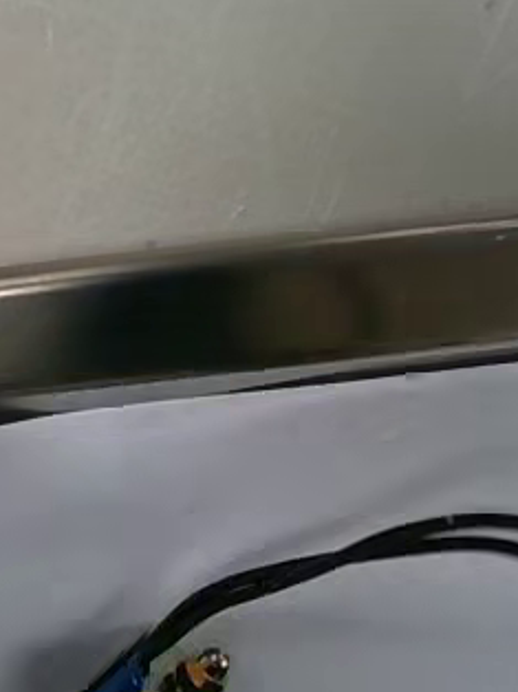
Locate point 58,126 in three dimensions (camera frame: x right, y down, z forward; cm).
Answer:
(-2.4, -2.6, 10.0)

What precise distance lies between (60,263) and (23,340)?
0.096 ft

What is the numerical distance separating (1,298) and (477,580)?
0.080 meters

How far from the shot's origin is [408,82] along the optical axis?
0.106 metres

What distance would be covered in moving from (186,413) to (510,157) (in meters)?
0.051

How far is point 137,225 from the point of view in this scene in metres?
0.105

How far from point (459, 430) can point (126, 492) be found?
44mm

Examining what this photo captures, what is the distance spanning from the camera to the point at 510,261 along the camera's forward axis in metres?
0.082

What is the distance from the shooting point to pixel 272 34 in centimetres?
10.2

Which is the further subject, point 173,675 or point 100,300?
point 173,675

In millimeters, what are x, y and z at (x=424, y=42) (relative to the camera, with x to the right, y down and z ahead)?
(19, -36, 105)

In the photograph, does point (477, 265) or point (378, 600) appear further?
point (378, 600)

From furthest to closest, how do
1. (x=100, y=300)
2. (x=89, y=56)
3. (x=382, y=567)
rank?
(x=382, y=567)
(x=89, y=56)
(x=100, y=300)

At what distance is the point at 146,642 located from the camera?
11.3 cm

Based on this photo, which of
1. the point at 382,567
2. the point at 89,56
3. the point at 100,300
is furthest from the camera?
the point at 382,567

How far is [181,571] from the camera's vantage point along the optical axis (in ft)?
0.377

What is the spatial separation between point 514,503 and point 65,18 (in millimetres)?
84

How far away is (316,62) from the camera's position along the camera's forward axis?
0.104 meters

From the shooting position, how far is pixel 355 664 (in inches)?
4.86

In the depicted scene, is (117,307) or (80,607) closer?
(117,307)

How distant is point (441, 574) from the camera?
0.122 metres

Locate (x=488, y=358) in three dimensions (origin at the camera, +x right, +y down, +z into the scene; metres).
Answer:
(0.028, 0.002, 0.113)
